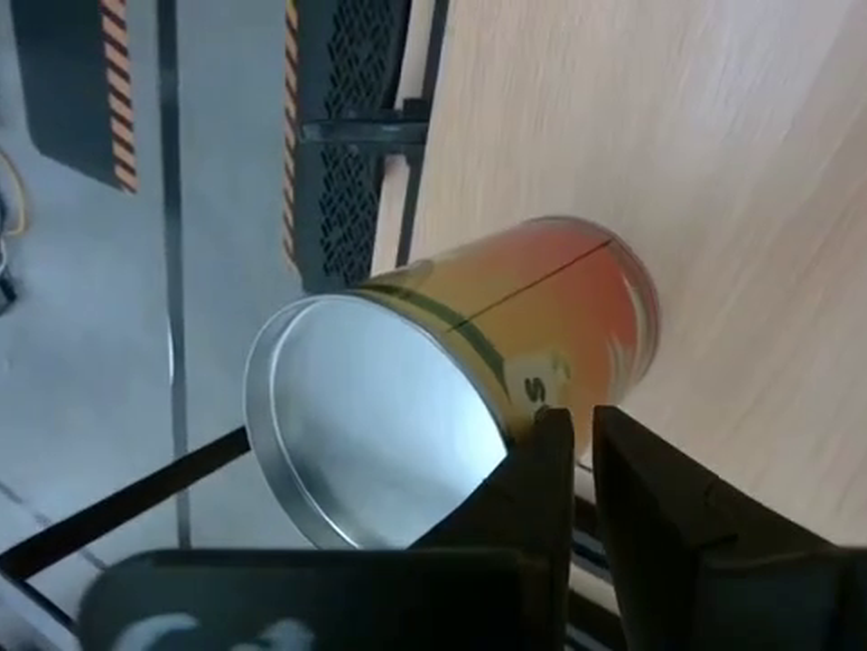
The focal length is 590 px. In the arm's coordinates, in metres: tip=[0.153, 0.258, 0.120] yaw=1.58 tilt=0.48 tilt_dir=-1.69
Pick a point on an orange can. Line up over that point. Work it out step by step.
Orange can: at (483, 387)
Spot straight below the gripper: (682, 322)
Offset right in the image ≈ -0.013 m
Offset up in the image ≈ 0.011 m (measured in the arm's xy plane; from this camera angle, the point appears below the landing spot)
Image right, in the arm's axes = (cos(yaw), sin(yaw)) = (cos(1.58), sin(1.58)) = (-0.009, 1.000)
Image up, in the arm's axes = (-sin(yaw), cos(yaw)) = (-1.000, -0.009)
Move = offset right · image right + offset up · image up = -0.013 · (-0.009, 1.000) + 0.011 · (-1.000, -0.009) = (-0.011, -0.013) m
New position = tip + move = (0.153, 0.258) + (-0.011, -0.013) = (0.142, 0.245) m
Distance to move = √((-0.011)² + (-0.013)²) = 0.017 m
Lined up before the move (within 0.02 m)? 0.017 < 0.02, so yes
